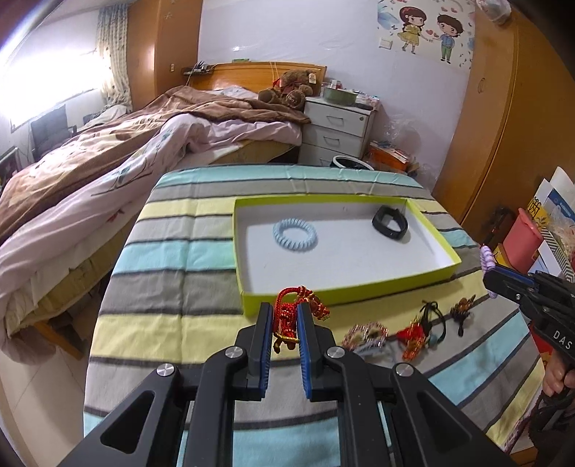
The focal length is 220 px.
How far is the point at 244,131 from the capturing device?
3.087 feet

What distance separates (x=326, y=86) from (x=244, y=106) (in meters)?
0.586

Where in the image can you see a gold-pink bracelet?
(365, 332)

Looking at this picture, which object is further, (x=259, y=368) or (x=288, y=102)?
(x=288, y=102)

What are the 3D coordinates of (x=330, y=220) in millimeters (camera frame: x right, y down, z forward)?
(60, -19, 313)

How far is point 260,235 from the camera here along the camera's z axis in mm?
276

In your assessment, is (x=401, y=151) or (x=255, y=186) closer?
(x=255, y=186)

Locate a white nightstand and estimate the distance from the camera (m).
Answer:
[335, 130], 1.220 m

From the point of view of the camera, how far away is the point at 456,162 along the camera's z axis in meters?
1.066

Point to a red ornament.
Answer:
(413, 338)

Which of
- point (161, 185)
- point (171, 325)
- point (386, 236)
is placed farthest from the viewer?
point (161, 185)

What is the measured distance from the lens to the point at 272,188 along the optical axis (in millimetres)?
371

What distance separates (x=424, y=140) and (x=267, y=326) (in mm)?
1797

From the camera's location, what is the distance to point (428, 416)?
1.65 inches

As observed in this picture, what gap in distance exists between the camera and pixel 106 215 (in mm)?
447

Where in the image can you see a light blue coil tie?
[295, 234]

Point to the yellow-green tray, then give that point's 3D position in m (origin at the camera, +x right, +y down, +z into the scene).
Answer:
[346, 287], at (0.052, 0.046, 0.186)

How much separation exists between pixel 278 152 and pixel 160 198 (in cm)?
98.5

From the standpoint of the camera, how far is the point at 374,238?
0.295 meters

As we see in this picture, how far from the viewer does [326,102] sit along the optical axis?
1150mm

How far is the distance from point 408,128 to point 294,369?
1.752 m

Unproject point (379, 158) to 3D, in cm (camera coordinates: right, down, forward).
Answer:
(63.2, -53.0, 139.5)

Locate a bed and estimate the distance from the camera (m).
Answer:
(106,166), 0.547 m
